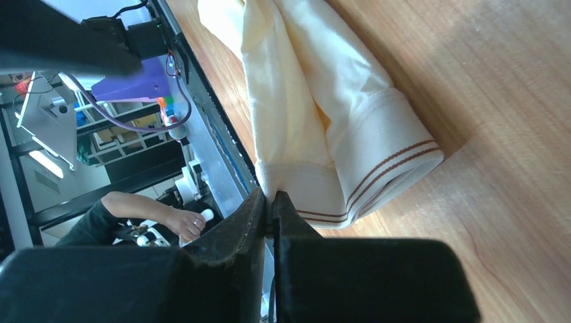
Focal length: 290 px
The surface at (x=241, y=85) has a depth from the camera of 31.4 centimetres.
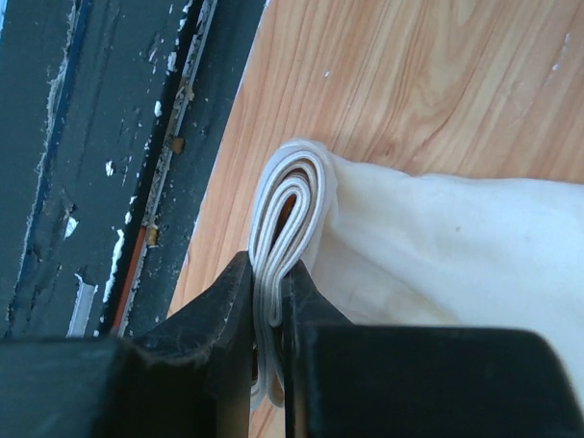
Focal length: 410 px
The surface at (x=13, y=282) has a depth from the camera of 24.4 centimetres.
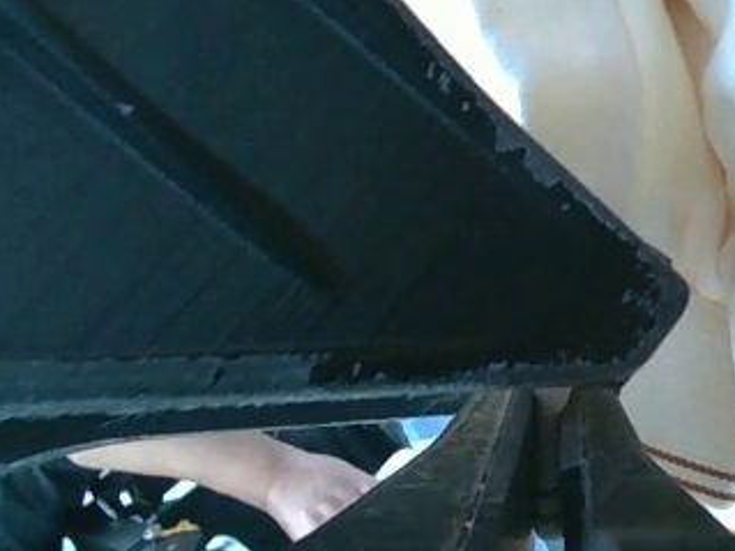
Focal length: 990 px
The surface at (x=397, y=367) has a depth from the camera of 9.7 centimetres.
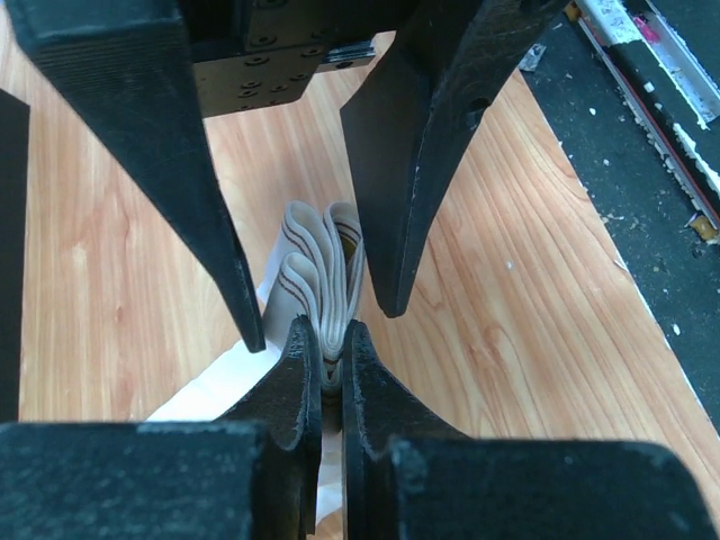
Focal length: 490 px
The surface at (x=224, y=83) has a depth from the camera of 13.0 centimetres.
